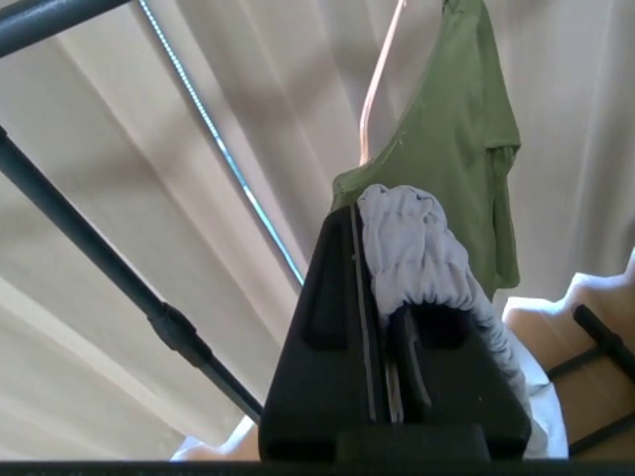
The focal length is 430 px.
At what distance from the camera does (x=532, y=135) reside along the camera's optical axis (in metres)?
0.662

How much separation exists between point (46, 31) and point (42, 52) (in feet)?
0.783

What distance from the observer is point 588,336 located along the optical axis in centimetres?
107.2

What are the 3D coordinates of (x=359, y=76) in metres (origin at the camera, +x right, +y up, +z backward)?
(0.056, 0.217, -0.571)

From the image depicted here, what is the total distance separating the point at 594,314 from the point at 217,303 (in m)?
0.968

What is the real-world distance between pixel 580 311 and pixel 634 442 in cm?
32.4

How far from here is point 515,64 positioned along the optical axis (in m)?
0.590

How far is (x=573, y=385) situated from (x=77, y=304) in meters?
1.091

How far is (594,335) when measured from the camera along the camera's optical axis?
1.057 m

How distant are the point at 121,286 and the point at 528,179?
2.138ft

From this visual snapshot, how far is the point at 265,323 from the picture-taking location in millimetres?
946

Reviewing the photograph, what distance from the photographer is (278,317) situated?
36.32 inches

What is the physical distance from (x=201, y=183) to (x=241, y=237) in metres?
0.126

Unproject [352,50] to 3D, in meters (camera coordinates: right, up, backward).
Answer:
(0.045, 0.238, -0.544)

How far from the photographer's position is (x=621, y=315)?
3.557 feet

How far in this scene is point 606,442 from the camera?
92.1 cm

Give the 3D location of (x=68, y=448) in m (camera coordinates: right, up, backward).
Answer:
(-0.544, -0.462, -0.955)

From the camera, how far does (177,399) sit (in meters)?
0.980
